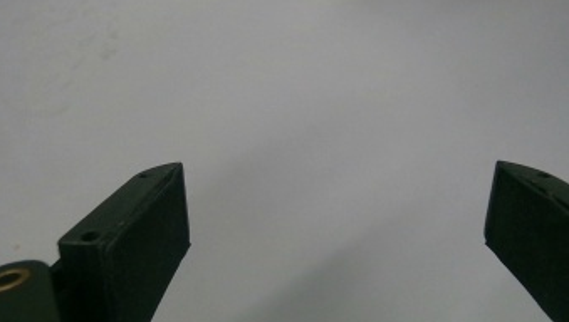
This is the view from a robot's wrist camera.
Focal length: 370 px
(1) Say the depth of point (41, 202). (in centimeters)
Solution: About 19.5 cm.
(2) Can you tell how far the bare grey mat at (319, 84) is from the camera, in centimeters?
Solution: About 21.2 cm.
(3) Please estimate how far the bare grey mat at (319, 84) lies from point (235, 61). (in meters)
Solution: About 0.061 m.
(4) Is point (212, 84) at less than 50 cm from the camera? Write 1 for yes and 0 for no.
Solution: 1
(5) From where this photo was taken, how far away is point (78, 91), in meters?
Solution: About 0.245 m.
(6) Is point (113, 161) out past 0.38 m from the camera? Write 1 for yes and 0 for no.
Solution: 0
